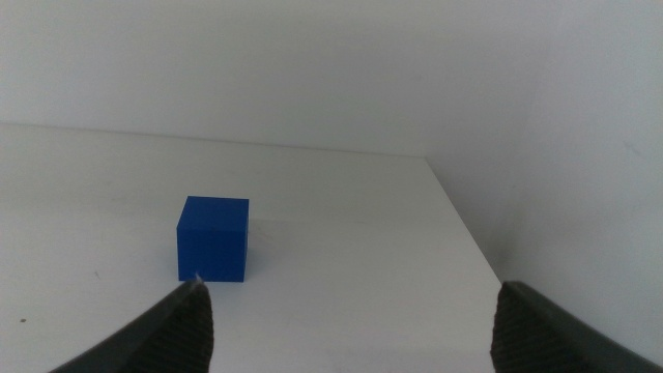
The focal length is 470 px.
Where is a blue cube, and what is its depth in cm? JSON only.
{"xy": [212, 226], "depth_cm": 36.3}
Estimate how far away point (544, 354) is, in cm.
9.3
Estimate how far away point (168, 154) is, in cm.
59.5
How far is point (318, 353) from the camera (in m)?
0.33
